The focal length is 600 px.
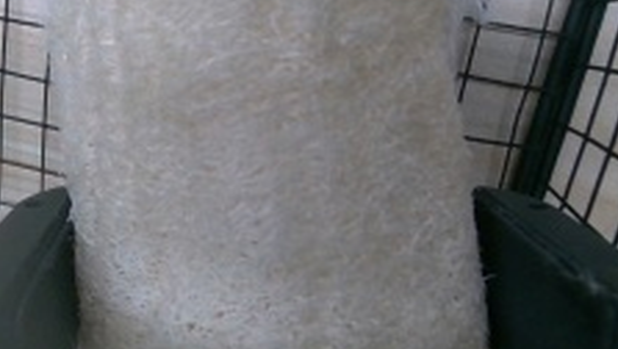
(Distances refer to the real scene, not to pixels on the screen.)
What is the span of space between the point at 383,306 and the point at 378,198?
1.4 centimetres

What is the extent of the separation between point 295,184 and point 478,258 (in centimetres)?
3.1

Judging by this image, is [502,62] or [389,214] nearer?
[389,214]

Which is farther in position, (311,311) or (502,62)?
(502,62)

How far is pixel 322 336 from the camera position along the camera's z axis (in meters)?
0.077

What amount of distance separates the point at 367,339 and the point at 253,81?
3.6 centimetres

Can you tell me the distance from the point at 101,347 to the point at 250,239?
0.085 ft

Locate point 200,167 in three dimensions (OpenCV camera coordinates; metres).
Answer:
(-0.014, -0.001, 0.074)

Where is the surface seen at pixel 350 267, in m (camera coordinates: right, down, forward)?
(0.005, 0.012, 0.078)

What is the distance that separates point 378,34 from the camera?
7.8 cm

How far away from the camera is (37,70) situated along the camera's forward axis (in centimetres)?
15.3

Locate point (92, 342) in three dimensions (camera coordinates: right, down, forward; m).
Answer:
(-0.030, 0.023, 0.079)

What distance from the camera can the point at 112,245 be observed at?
0.076m

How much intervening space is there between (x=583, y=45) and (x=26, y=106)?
0.137 meters

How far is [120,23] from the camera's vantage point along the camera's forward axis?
2.88 inches

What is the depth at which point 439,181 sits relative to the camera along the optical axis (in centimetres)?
8.3

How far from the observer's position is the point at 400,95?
3.13 inches

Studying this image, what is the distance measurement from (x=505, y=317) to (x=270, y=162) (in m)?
0.042

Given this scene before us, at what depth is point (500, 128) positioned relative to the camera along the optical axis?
0.482ft

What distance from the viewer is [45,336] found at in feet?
0.233
